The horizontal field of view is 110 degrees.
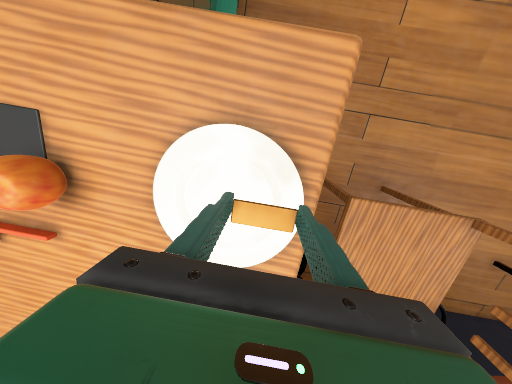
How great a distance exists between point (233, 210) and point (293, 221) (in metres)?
0.070

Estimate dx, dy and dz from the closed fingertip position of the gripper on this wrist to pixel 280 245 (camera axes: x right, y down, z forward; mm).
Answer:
(34, 78, 117)

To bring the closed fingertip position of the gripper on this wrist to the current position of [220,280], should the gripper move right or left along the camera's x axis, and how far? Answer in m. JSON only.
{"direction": "left", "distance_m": 0.024}

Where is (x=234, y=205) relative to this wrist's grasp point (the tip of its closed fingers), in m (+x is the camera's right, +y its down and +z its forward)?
(-0.035, -0.003, -0.002)

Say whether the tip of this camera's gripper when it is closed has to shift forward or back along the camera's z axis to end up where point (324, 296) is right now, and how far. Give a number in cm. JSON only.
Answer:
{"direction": "back", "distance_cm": 13.9}

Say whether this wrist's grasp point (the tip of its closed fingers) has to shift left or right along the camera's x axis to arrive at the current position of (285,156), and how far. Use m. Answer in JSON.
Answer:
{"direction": "right", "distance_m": 0.035}

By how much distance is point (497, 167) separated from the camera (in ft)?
3.222

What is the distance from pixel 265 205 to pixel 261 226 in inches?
1.05

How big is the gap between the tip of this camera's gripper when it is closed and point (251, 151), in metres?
0.113

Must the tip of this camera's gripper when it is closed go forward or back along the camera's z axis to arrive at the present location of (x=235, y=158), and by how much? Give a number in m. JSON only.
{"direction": "forward", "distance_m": 0.087}

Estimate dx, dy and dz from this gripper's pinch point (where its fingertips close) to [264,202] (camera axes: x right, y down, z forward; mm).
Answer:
(4, 0, 106)

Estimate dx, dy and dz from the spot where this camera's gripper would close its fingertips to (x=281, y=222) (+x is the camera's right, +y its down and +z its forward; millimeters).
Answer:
(19, 17, 0)

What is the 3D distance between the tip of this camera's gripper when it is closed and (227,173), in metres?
0.123

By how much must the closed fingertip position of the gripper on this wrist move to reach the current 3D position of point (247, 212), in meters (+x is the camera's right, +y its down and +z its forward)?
(-0.020, 0.005, -0.001)

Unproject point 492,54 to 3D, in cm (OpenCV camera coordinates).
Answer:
(111.3, -64.7, 84.5)

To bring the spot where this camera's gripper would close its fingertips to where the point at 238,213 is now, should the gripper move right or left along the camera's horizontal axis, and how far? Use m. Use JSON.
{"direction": "left", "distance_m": 0.031}

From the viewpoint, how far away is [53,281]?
1.321 feet

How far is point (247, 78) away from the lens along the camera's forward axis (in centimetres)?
26.6

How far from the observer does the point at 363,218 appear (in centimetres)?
61.4
